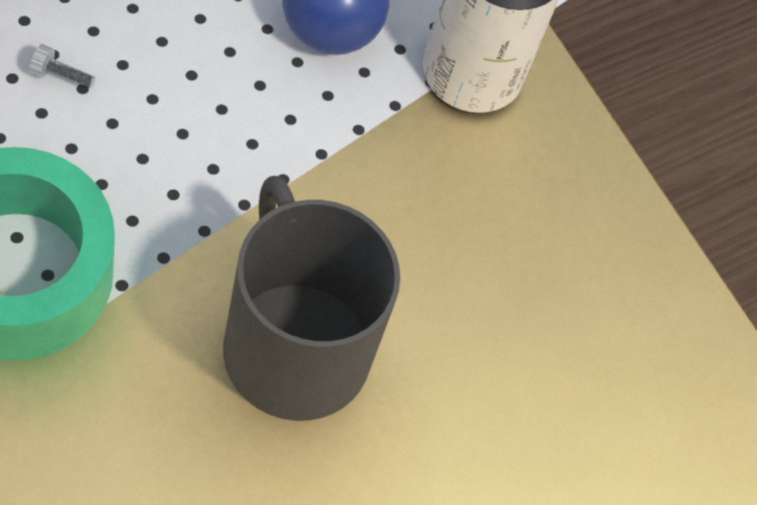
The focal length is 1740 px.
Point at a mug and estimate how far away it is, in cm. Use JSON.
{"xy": [307, 297], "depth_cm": 102.1}
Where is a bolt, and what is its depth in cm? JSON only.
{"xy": [48, 63], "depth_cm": 105.6}
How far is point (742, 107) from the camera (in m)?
2.10
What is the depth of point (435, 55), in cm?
107.4
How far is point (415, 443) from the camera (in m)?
0.99
